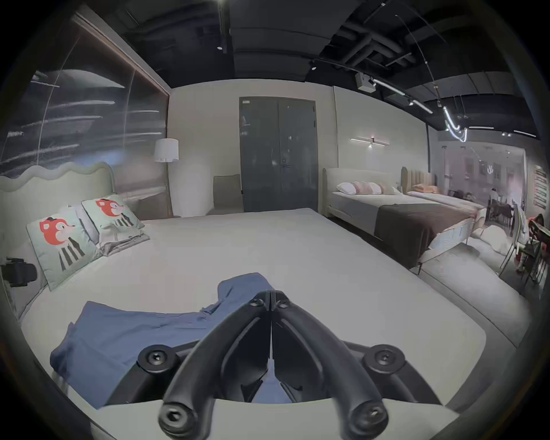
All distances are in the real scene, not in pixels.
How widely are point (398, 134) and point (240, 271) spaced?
473.6 cm

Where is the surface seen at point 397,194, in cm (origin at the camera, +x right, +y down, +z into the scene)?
(245.9, -53.9, 264.3)

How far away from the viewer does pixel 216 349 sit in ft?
0.172

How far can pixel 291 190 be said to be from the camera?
9.825 ft

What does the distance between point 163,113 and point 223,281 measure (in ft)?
10.630

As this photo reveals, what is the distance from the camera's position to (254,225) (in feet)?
3.363

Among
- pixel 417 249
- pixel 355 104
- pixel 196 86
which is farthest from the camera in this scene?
pixel 355 104

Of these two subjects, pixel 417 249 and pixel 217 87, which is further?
pixel 217 87

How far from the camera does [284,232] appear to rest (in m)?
0.890

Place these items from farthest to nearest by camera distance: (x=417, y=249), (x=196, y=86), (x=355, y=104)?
(x=355, y=104)
(x=196, y=86)
(x=417, y=249)

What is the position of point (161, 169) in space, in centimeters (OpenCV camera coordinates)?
(-193.6, -88.2, 227.0)

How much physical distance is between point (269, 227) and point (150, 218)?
201.8 cm

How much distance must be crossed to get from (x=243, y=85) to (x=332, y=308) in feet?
11.232

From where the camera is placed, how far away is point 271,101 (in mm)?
2474

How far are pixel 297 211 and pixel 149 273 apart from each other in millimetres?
1161

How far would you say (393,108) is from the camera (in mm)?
2776

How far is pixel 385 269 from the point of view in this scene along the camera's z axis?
18.81 inches

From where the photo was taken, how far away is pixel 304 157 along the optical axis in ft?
9.379

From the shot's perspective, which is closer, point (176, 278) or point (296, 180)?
point (176, 278)

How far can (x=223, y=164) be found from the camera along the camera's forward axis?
2654 millimetres

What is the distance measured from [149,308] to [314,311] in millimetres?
442

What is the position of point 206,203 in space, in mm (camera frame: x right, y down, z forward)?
(-1242, -314, 2759)

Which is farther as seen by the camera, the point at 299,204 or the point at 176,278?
the point at 299,204
